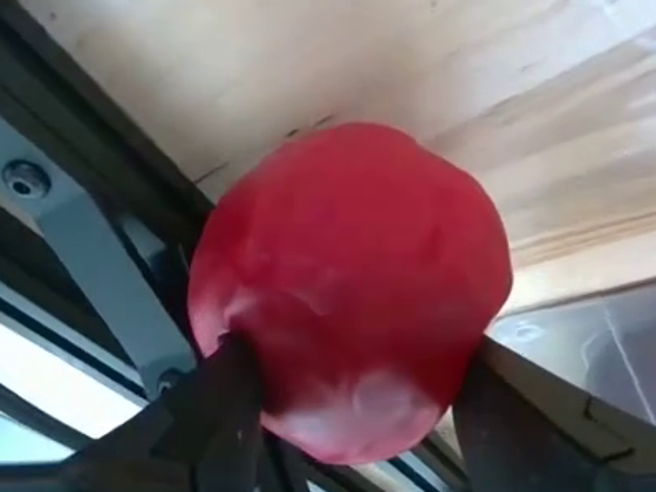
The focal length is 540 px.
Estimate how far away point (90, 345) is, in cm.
16.8
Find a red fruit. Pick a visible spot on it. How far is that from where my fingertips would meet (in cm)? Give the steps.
Where the fingertips would meet: pixel (363, 354), depth ~ 11.0 cm
Red fruit: pixel (352, 269), depth ~ 8.5 cm
Forward = object depth - fingertip depth = 8.5 - 11.0 = -2.5 cm
Right of the fingertips ~ -0.4 cm
Down from the fingertips ~ -1.8 cm
Total distance = sqrt(forward**2 + right**2 + down**2) = sqrt((-2.5)**2 + (-0.4)**2 + (-1.8)**2) = 3.1 cm
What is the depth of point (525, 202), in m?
0.138
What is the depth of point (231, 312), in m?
0.095
